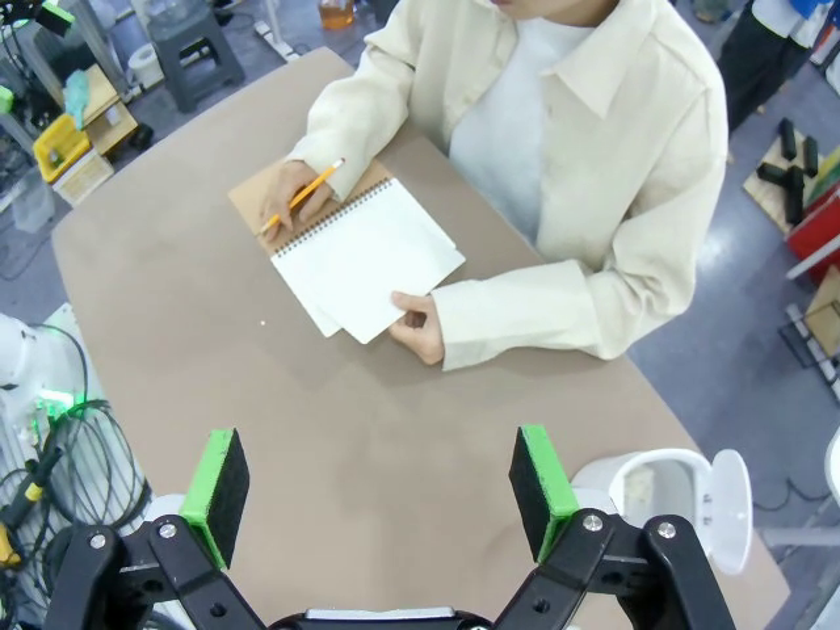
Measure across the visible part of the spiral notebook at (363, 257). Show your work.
Actual size: about 20.8 cm
Endpoints: (300, 304), (426, 213)
Size in the image = sqrt((426 - 300)^2 + (304 - 213)^2) = 155 px
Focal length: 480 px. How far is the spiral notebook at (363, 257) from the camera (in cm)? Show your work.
Distance from the camera = focal length * actual size / size in the image = 480 * 20.8 / 155 = 64.4 cm
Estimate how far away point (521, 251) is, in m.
0.624
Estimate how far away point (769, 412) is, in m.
1.418
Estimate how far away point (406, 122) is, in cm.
69.2
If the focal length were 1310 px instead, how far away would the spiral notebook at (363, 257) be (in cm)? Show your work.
Distance from the camera = focal length * actual size / size in the image = 1310 * 20.8 / 155 = 175.8 cm
